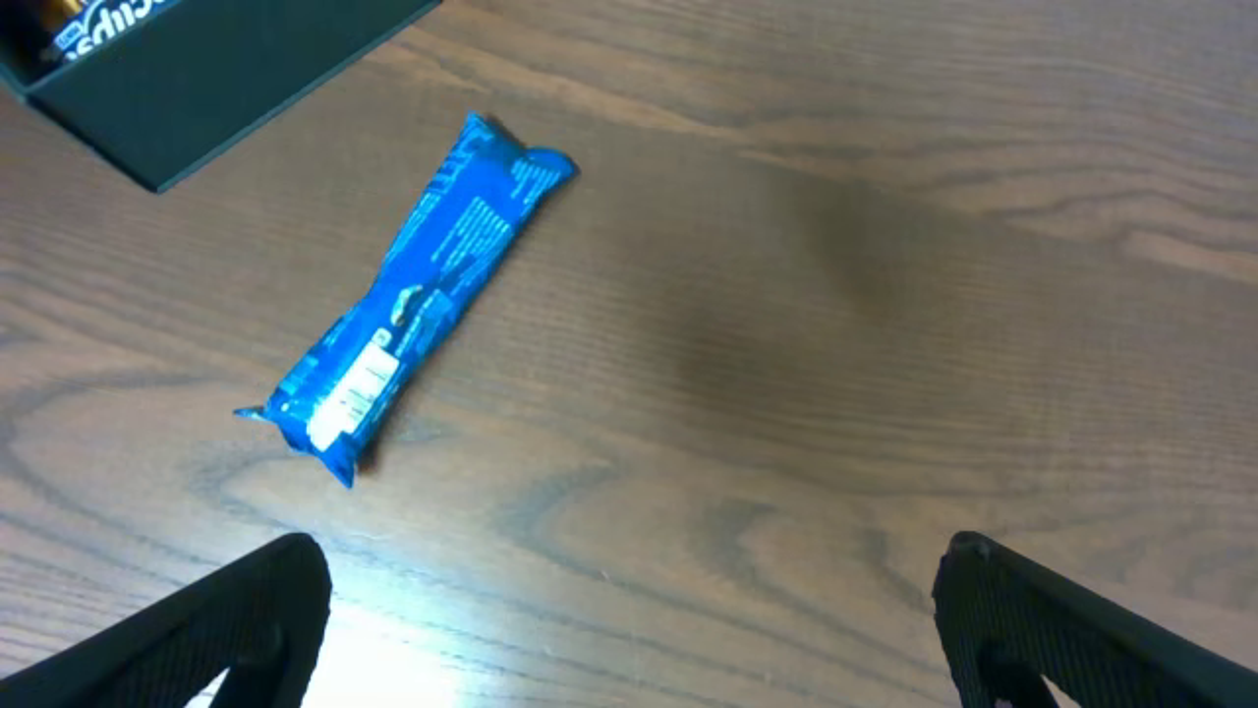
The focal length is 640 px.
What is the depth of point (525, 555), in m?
0.292
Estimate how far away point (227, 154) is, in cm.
32.0
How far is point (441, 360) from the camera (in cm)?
30.8
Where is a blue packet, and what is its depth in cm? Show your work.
Pixel: (496, 177)
Opposite edges: (293, 449), (514, 141)
Span in the image = sqrt((514 - 293)**2 + (449 - 141)**2) = 379 px
Physical span ~ 16.9 cm
Depth = focal length * physical span / span in the image = 640 * 16.9 / 379 = 28.5 cm
